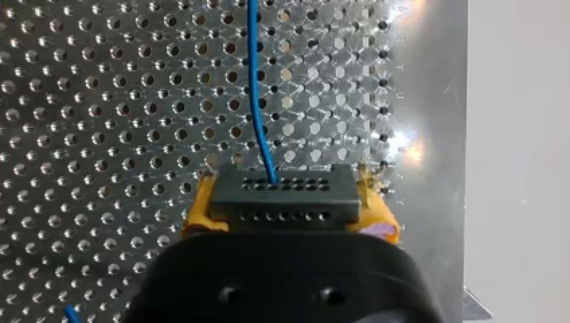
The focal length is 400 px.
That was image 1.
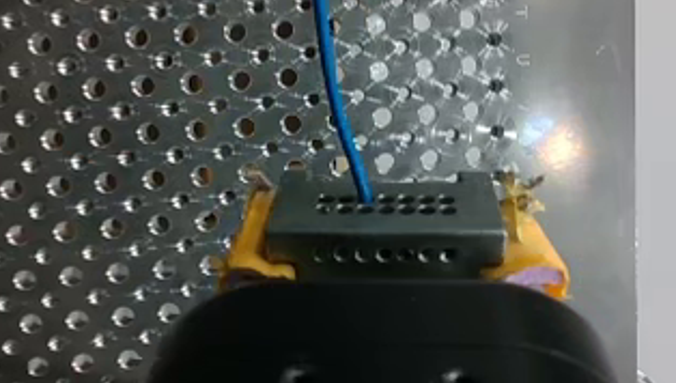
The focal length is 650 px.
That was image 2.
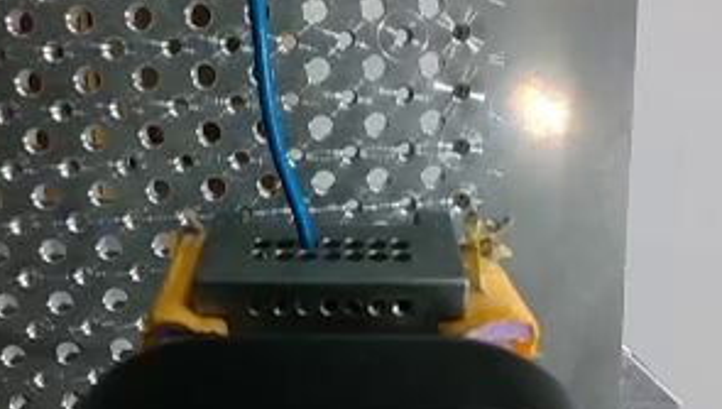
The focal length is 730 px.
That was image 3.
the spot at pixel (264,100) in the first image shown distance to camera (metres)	0.314
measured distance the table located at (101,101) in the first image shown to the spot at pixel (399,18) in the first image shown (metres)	0.233
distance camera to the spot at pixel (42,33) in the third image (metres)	0.262
